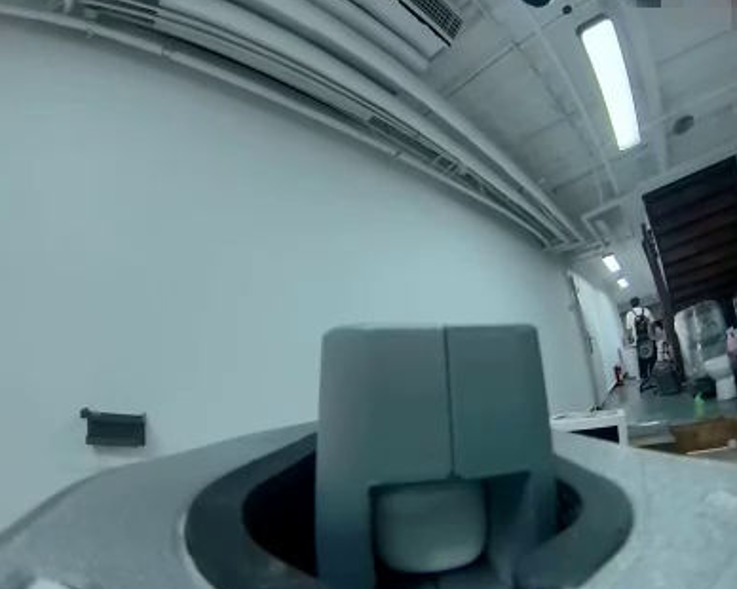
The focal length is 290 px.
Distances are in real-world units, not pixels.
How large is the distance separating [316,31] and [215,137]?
62.7 cm

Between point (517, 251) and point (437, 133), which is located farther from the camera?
point (517, 251)

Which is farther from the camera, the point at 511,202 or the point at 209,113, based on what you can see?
the point at 511,202

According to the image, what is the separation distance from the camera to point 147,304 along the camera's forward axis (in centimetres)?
81.9

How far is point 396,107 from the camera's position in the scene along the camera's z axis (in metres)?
1.332

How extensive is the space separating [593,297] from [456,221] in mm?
3753

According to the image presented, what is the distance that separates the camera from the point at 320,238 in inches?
50.70

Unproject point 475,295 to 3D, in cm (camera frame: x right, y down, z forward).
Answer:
(75.1, 1.2, 192.6)

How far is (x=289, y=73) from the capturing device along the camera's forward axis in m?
1.226

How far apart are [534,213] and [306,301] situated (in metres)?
2.299

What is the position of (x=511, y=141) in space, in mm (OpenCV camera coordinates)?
(1145, -1256, 1969)

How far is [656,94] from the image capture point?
3.563ft

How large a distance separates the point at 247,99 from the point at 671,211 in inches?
168.16

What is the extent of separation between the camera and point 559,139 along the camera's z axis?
1.875m

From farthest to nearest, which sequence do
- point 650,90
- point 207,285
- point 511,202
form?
1. point 511,202
2. point 650,90
3. point 207,285

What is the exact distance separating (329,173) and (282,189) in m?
0.309

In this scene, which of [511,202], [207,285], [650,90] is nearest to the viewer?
[207,285]

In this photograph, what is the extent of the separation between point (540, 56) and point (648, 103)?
3.084ft

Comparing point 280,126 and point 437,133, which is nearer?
point 280,126

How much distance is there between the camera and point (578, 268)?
3.798 meters

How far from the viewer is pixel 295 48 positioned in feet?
3.354

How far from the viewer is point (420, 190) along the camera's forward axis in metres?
1.890

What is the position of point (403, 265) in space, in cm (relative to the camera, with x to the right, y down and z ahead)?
(19.1, -16.3, 156.7)
